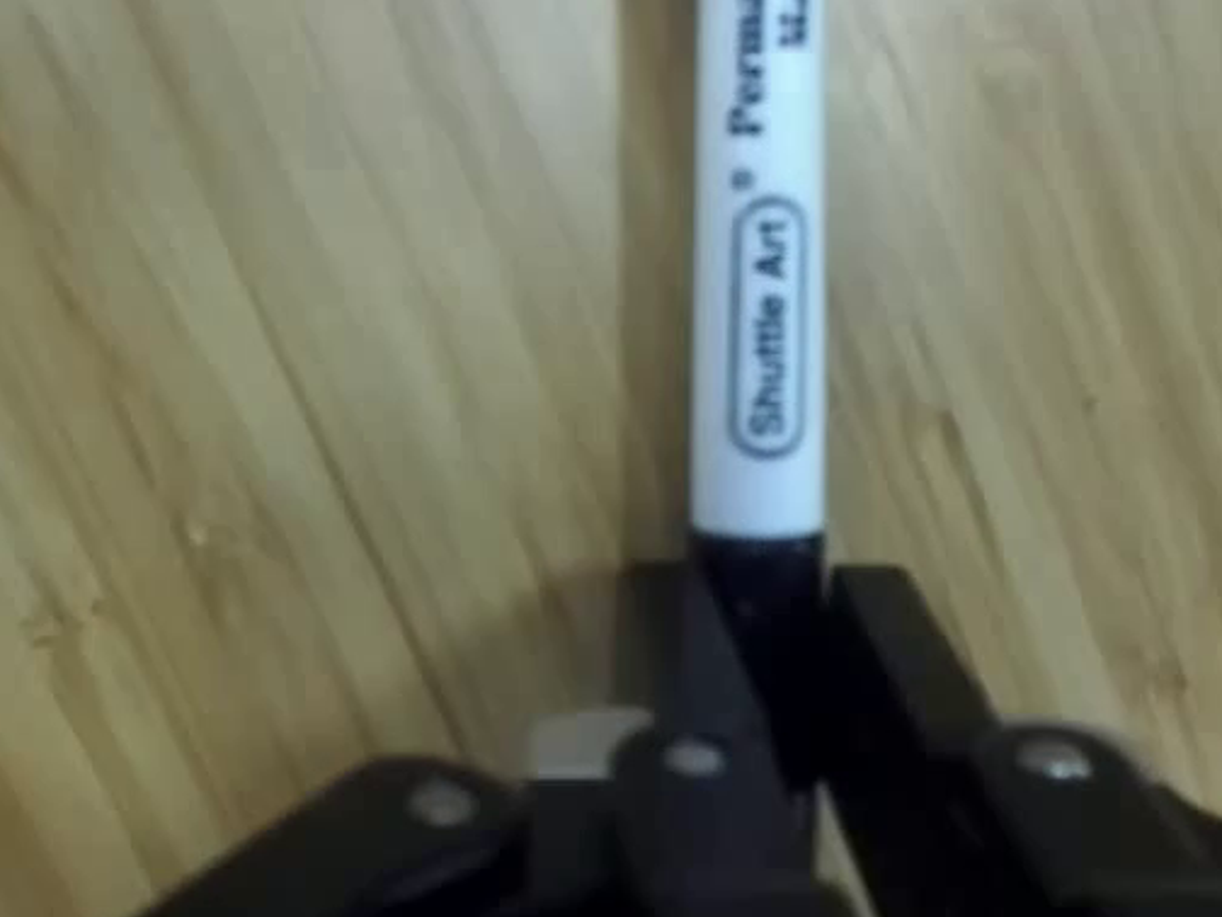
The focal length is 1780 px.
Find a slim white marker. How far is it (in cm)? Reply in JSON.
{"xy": [760, 146], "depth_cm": 16.1}
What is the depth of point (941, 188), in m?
0.181
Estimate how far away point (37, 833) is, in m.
0.157
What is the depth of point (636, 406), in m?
0.172
